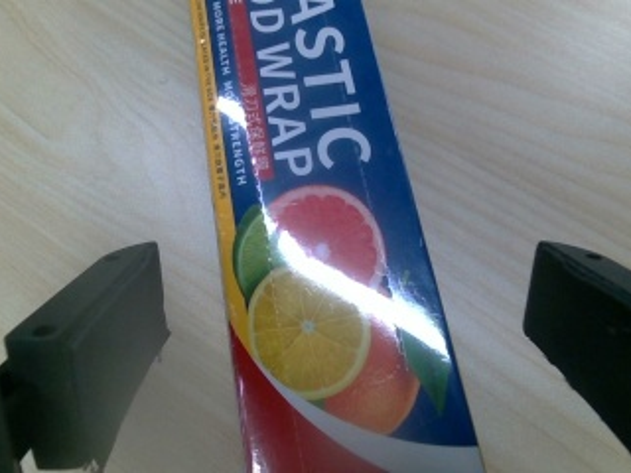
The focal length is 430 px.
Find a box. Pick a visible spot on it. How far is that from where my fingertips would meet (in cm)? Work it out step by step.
Where the fingertips would meet: pixel (338, 261), depth: about 11.2 cm
Box: pixel (353, 405), depth: about 9.6 cm
Forward = object depth - fingertip depth = 9.6 - 11.2 = -1.6 cm
Right of the fingertips: about 0.2 cm
Down from the fingertips: about 3.2 cm
Total distance = sqrt(forward^2 + right^2 + down^2) = sqrt((-1.6)^2 + 0.2^2 + 3.2^2) = 3.6 cm
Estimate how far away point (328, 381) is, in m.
0.098
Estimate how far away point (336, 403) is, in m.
0.097
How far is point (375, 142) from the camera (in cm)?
11.4
